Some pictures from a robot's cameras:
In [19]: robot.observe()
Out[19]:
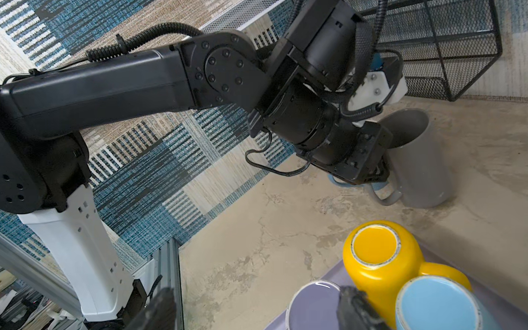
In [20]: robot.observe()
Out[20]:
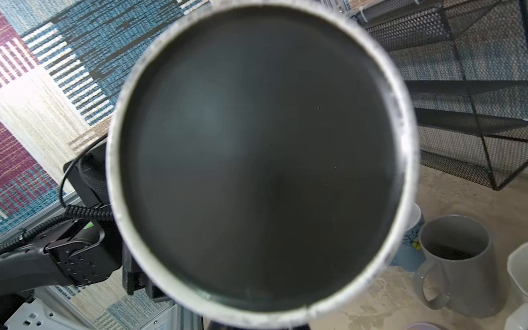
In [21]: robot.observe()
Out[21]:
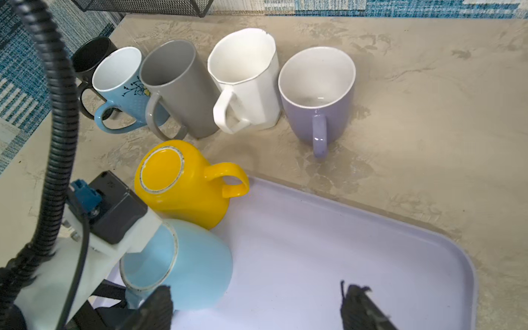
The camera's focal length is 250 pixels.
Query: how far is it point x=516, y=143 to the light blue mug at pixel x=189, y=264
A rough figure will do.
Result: 372 millimeters
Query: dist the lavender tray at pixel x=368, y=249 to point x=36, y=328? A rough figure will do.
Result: 277 millimeters
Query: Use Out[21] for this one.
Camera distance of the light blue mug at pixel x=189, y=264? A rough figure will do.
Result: 228 millimeters
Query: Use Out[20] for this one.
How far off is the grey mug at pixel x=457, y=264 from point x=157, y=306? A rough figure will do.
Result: 757 millimeters
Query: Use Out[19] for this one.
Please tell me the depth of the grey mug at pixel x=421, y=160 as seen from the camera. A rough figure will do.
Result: 327 millimeters
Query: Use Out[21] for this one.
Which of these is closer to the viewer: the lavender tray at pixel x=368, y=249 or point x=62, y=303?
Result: point x=62, y=303
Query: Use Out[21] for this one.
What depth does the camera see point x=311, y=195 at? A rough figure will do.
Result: 304 millimeters
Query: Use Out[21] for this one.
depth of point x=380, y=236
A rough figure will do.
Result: 278 millimeters
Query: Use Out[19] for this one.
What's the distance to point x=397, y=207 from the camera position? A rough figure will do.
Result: 425 millimeters
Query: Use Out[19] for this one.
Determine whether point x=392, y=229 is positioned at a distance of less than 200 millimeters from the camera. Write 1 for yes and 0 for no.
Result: 0
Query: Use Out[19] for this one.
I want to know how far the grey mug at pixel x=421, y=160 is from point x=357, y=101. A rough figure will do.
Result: 113 millimeters
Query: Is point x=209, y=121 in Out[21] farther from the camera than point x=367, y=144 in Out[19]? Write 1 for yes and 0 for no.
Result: 1
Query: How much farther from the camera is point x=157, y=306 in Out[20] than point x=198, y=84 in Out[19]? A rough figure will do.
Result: 530 millimeters
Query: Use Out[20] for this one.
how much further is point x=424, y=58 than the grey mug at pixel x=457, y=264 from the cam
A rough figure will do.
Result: 240 millimeters
